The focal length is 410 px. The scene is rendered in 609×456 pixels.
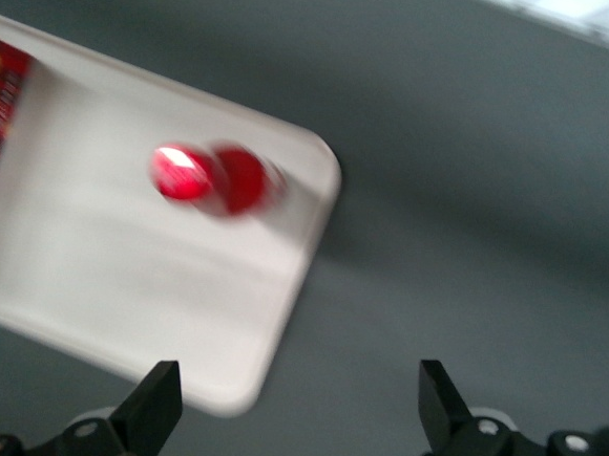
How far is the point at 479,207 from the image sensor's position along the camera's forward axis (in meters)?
0.359

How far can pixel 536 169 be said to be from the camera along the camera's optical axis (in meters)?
0.353

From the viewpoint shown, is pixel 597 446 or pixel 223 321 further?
pixel 223 321

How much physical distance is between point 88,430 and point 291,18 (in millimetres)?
356

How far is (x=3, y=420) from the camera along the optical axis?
407 mm

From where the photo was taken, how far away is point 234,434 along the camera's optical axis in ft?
1.279

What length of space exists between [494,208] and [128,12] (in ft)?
1.234

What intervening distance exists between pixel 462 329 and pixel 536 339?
2.70 inches

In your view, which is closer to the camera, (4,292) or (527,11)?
(527,11)

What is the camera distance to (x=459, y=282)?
364mm

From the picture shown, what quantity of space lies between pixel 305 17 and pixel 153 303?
0.297 metres

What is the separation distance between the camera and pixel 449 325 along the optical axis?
36.8cm

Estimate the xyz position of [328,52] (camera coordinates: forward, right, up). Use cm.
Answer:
(36.0, 2.1, 15.7)

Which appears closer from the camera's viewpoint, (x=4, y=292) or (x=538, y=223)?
(x=538, y=223)

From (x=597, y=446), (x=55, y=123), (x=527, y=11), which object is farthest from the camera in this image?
(x=55, y=123)

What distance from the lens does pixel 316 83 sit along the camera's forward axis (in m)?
0.363

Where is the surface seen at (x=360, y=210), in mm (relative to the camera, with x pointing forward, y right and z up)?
(367, 51, 16)

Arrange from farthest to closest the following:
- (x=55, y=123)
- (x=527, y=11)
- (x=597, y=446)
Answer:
(x=55, y=123) > (x=527, y=11) > (x=597, y=446)

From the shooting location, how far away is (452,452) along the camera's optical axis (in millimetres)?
82

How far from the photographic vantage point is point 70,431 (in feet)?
0.321

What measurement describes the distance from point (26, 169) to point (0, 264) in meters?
0.096

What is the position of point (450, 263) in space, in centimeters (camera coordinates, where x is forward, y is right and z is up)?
(36.4, 13.4, -3.3)

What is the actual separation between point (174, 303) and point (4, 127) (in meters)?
0.227
